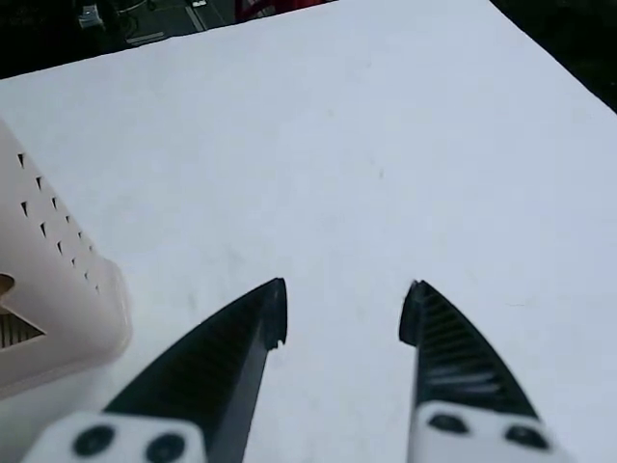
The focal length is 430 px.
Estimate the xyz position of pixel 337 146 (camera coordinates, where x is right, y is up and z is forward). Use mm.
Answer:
(17, 72, 364)

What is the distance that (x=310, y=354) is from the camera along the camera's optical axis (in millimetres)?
276

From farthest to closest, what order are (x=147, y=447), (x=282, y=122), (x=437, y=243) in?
(x=282, y=122), (x=437, y=243), (x=147, y=447)

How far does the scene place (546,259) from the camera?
0.319 metres

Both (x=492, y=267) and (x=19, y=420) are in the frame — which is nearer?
(x=19, y=420)

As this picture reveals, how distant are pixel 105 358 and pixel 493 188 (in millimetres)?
304

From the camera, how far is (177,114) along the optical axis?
37.1cm

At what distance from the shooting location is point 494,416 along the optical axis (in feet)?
0.265

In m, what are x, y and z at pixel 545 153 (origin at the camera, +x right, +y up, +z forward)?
(0.194, 0.066, 0.372)

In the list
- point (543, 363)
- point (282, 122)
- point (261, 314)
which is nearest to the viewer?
point (261, 314)

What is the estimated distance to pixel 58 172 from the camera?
0.336m

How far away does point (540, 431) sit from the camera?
3.05 inches

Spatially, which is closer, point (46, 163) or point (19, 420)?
point (19, 420)

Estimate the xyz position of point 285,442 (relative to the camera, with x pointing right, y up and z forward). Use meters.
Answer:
(-0.018, -0.120, 0.250)

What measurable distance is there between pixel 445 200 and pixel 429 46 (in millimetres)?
185

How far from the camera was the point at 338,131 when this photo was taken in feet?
1.223

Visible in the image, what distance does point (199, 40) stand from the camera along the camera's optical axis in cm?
41.8

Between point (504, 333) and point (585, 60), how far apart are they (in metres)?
1.567

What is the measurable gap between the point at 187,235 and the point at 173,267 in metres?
0.026

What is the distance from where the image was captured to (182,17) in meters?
1.512

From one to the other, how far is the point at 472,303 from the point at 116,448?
0.267 meters

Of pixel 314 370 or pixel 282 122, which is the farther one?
pixel 282 122

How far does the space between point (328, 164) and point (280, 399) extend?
0.184m
